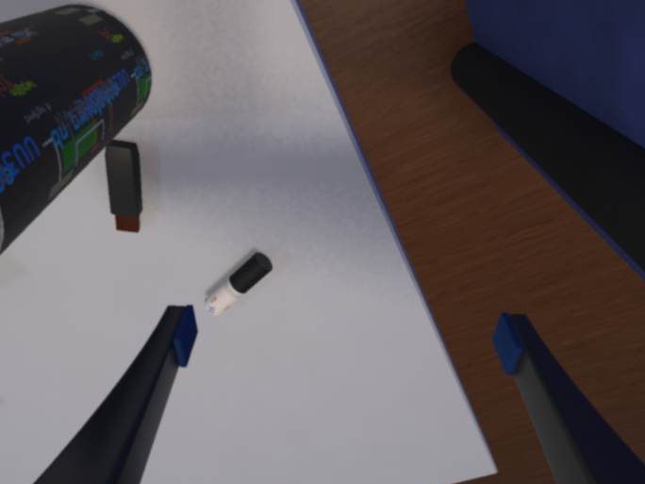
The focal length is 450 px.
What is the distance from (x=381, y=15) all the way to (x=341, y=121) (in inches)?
27.39

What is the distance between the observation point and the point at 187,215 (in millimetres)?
259

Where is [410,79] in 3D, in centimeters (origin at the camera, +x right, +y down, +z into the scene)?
(17.5, -32.3, 88.6)

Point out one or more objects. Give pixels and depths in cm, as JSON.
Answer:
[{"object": "can", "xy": [52, 108], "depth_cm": 13.2}, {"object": "plug", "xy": [124, 184], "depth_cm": 23.6}, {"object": "battery", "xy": [239, 283], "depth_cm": 27.0}]

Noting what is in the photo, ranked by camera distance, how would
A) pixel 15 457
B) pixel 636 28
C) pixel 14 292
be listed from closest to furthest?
pixel 14 292 < pixel 636 28 < pixel 15 457

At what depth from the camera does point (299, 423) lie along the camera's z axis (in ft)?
1.228

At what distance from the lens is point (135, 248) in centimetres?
27.1

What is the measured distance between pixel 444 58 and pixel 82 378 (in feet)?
2.674

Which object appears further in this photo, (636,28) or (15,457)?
(15,457)

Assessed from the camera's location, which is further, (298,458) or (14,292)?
(298,458)

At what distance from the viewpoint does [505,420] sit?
5.053 feet

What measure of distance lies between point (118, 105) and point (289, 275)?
14.7cm

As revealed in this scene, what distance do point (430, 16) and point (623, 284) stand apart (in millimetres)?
898

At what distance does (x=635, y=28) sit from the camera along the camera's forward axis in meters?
0.368

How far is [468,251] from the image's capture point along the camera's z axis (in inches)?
44.45

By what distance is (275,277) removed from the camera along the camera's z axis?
286mm

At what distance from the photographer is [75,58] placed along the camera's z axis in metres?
0.153

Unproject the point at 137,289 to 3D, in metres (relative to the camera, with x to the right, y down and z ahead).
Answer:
(-0.119, 0.030, 0.289)
